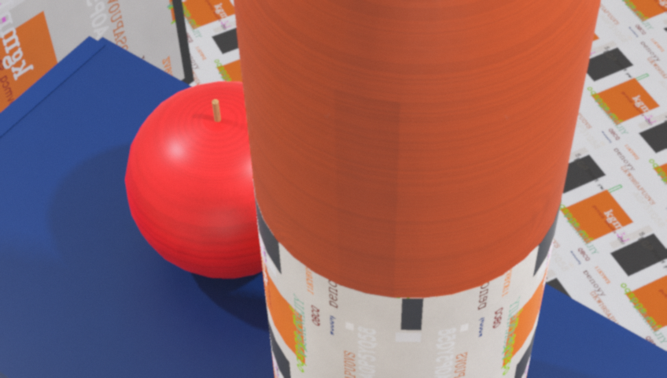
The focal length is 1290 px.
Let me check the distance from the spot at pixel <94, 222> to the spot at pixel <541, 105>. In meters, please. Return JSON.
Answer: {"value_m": 0.298}
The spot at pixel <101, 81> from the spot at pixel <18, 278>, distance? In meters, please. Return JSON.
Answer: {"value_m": 0.112}
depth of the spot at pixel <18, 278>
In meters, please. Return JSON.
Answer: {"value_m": 0.533}
